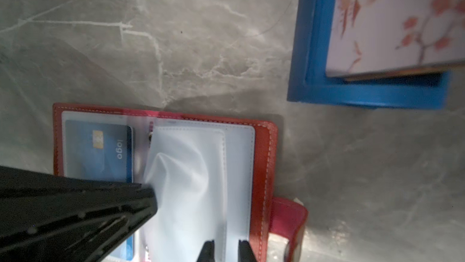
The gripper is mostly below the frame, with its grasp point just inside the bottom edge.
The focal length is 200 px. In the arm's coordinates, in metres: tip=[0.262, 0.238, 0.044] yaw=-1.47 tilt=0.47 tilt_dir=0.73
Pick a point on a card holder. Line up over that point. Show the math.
Card holder: pixel (278, 215)
Spot straight below the gripper: (235, 220)
Error right in the picture ≈ 0.025 m
Error up in the picture ≈ 0.005 m
Picture right, in the arm's axes = (cos(yaw), sin(yaw)) = (cos(-1.47), sin(-1.47)) = (0.101, -0.995)
Picture up, in the arm's axes = (-sin(yaw), cos(yaw)) = (0.995, 0.101)
Move = error right × picture right + error up × picture up = 0.025 × (0.101, -0.995) + 0.005 × (0.995, 0.101) = (0.008, -0.024) m
Target = tip + move = (0.262, 0.238) + (0.008, -0.024) = (0.270, 0.214) m
Length of the move = √(0.008² + (-0.024)²) = 0.025 m
Lined up to begin with (within 0.02 m)? 0.025 ≥ 0.02, so no
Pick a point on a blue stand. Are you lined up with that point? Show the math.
Blue stand: pixel (387, 95)
Spot straight below the gripper: (235, 220)
Error right in the picture ≈ 0.058 m
Error up in the picture ≈ 0.065 m
Picture right, in the arm's axes = (cos(yaw), sin(yaw)) = (cos(-1.47), sin(-1.47)) = (0.101, -0.995)
Picture up, in the arm's axes = (-sin(yaw), cos(yaw)) = (0.995, 0.101)
Move = error right × picture right + error up × picture up = 0.058 × (0.101, -0.995) + 0.065 × (0.995, 0.101) = (0.071, -0.051) m
Target = tip + move = (0.262, 0.238) + (0.071, -0.051) = (0.333, 0.187) m
Length of the move = √(0.071² + (-0.051)²) = 0.087 m
Lined up (within 0.02 m)? 0.087 ≥ 0.02, so no
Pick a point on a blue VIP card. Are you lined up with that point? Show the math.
Blue VIP card: pixel (97, 144)
Spot straight below the gripper: (235, 220)
Error right in the picture ≈ -0.089 m
Error up in the picture ≈ 0.041 m
Picture right, in the arm's axes = (cos(yaw), sin(yaw)) = (cos(-1.47), sin(-1.47)) = (0.101, -0.995)
Picture up, in the arm's axes = (-sin(yaw), cos(yaw)) = (0.995, 0.101)
Move = error right × picture right + error up × picture up = -0.089 × (0.101, -0.995) + 0.041 × (0.995, 0.101) = (0.032, 0.093) m
Target = tip + move = (0.262, 0.238) + (0.032, 0.093) = (0.294, 0.331) m
Length of the move = √(0.032² + 0.093²) = 0.098 m
Lined up (within 0.02 m)? 0.098 ≥ 0.02, so no
